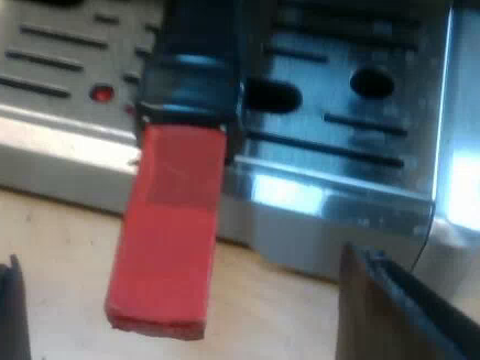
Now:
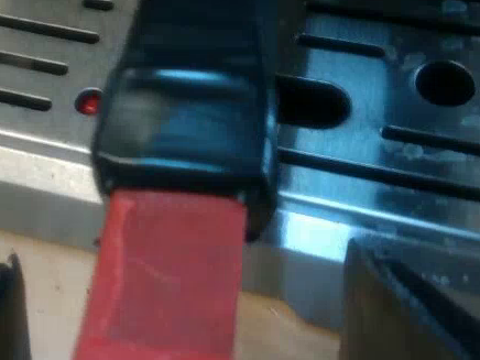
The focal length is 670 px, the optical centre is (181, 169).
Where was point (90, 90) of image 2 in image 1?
[101, 83]
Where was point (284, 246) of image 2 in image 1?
[252, 199]
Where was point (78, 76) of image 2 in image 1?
[92, 73]
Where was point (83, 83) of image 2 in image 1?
[95, 78]
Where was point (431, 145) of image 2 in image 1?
[360, 127]
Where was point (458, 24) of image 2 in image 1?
[384, 40]
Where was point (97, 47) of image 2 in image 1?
[106, 52]
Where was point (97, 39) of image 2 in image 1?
[106, 45]
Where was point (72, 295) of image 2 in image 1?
[80, 249]
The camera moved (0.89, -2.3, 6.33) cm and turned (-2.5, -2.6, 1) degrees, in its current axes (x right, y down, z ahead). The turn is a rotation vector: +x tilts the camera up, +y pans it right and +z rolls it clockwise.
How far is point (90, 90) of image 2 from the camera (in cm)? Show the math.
In image 1: (101, 83)
Lens distortion: small
Without the rotation = (101, 83) rotated by (2.5, 2.6, -1) degrees = (130, 55)
Shift in x = 130 - 90 = 40 px
Pixels from centre = 130 - 181 = -51 px
Depth = (focal length * move right - pixels from centre * move ahead) / shift = (670 * 0.89 - (-51) * 6.33) / 40 = (596.3 - (-322.83)) / 40 = 919.13 / 40 = 23.0 cm
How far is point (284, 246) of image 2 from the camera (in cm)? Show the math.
In image 1: (252, 199)
Lens distortion: small
Without the rotation = (252, 199) rotated by (2.5, 2.6, -1) degrees = (283, 168)
Shift in y = 168 - 246 = -78 px
Pixels from centre = 168 - 169 = -1 px
Depth = (focal length * move down - pixels from centre * move ahead) / shift = (670 * (-2.3) - (-1) * 6.33) / (-78) = (-1541 - (-6.33)) / (-78) = -1534.67 / (-78) = 19.7 cm
